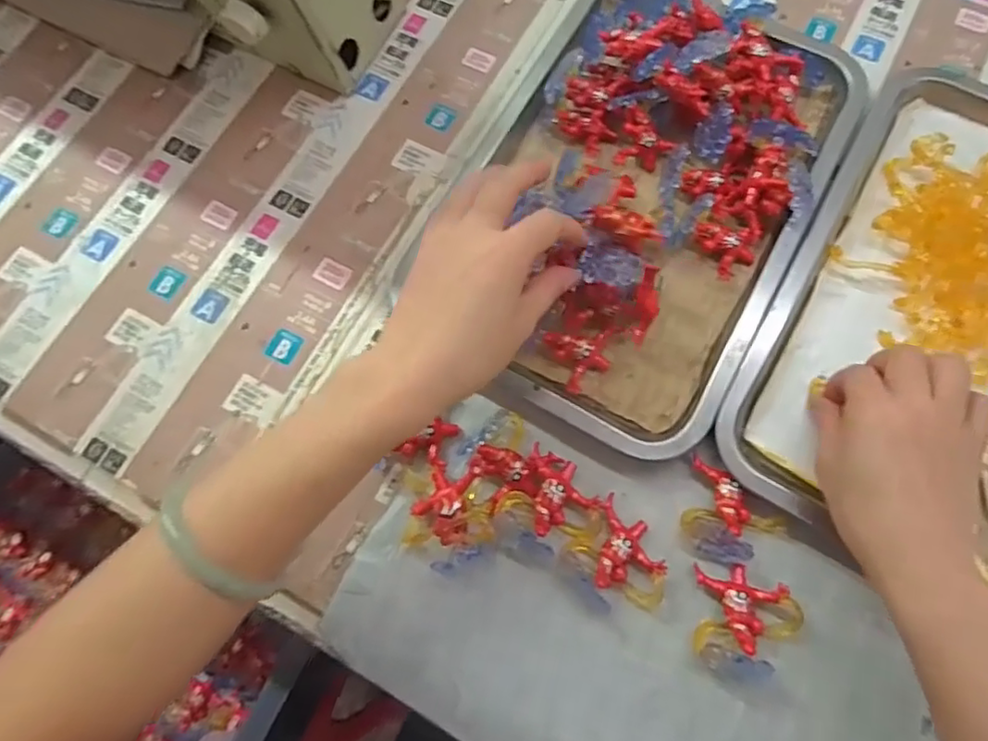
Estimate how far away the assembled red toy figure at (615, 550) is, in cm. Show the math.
Edges: (571, 492), (658, 605)
Physical span: about 7.8 cm
Span in pixels = sqrt((658 - 571)^2 + (605 - 492)^2) = 143 px
Focal length: about 610 px
Distance from the camera = focal length * physical span / span in pixels = 610 * 7.8 / 143 = 33.3 cm
